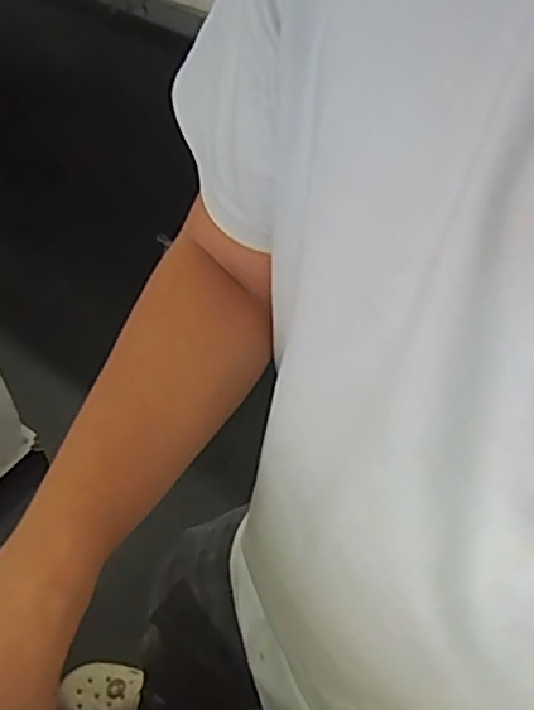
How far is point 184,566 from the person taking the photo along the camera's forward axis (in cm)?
65.9

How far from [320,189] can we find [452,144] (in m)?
0.073

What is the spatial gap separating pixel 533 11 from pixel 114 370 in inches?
10.35

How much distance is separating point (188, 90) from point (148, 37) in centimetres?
158.9

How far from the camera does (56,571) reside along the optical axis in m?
0.332

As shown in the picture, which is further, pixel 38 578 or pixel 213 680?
pixel 213 680

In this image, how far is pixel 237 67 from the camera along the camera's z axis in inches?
13.69

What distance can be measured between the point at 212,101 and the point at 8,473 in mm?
1077

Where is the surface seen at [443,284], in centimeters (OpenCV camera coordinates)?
(5.5, -2.2, 23.9)

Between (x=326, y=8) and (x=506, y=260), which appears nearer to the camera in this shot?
(x=506, y=260)

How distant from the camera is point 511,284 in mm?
224

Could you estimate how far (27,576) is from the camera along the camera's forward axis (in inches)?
13.02

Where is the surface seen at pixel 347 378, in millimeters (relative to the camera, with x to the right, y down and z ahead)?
(31, 10, 295)

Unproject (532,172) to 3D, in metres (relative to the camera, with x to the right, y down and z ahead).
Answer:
(0.073, -0.050, 0.212)

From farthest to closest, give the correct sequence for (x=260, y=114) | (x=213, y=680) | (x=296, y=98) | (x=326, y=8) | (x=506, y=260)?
(x=213, y=680) > (x=260, y=114) > (x=296, y=98) > (x=326, y=8) > (x=506, y=260)

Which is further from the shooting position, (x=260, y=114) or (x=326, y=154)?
(x=260, y=114)

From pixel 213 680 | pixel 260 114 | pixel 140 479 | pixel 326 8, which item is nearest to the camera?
pixel 326 8

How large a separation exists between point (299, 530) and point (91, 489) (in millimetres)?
104

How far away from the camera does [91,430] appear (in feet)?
1.241

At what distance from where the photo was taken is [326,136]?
0.280m

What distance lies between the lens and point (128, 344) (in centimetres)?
39.9

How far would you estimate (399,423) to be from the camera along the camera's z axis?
274mm

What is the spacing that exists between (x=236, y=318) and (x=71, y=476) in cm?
12.3
